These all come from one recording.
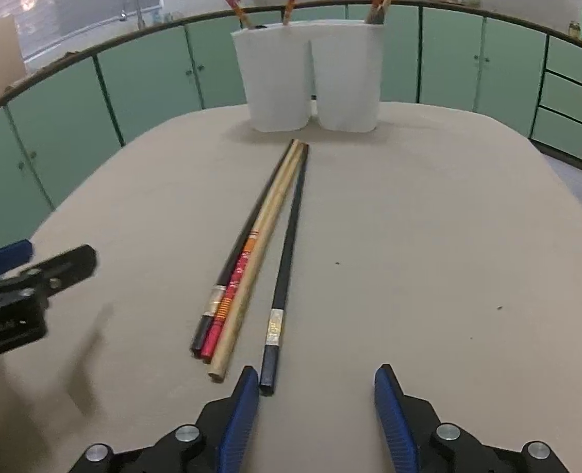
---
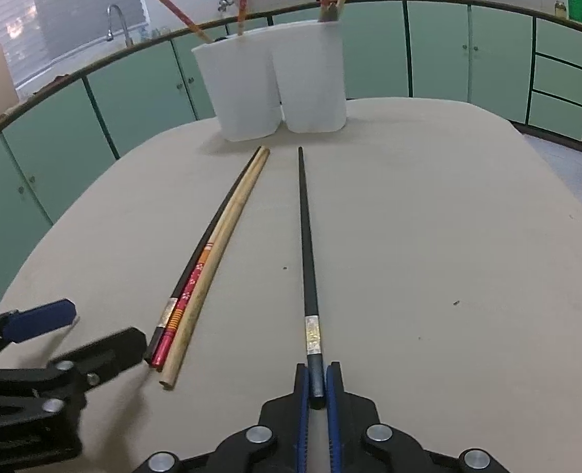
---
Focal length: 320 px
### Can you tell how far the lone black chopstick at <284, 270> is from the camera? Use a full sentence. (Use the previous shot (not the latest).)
From the lens, the lone black chopstick at <284, 270> is about 6.7 in away.

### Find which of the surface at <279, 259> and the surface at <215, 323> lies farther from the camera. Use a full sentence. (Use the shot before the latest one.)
Out of the surface at <279, 259> and the surface at <215, 323>, the one further from the camera is the surface at <279, 259>.

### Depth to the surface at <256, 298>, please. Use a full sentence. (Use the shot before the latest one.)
Looking through the camera, the surface at <256, 298> is about 6.4 in away.

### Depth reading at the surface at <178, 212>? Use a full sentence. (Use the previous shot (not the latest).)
Relative to the camera, the surface at <178, 212> sits at a depth of 9.5 in.

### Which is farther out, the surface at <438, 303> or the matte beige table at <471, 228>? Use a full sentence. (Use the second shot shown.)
Of the surface at <438, 303> and the matte beige table at <471, 228>, the more remote from the camera is the matte beige table at <471, 228>.

